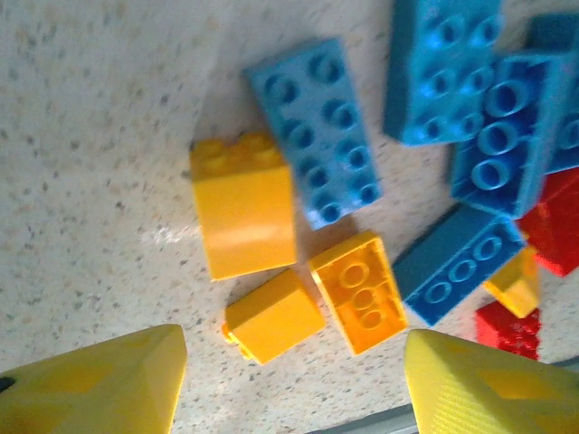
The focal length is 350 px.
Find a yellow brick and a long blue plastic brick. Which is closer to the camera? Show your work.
Yellow brick: pixel (353, 275), depth ≈ 15.7 cm
Long blue plastic brick: pixel (302, 88), depth ≈ 11.2 cm
Compare the depths: 11.2 < 15.7
Closer to the camera: long blue plastic brick
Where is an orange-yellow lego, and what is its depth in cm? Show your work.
Position in the image: (276, 316)
Edge pixels: (233, 343), (310, 295)
Apparent size = √((310 - 233)² + (343 - 295)²) = 91 px
True size ≈ 4.2 cm
Depth = focal length · true size / apparent size = 350 · 4.2 / 91 = 16.2 cm
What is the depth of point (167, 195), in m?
0.14
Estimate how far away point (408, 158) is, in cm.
16.1
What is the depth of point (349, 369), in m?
0.22
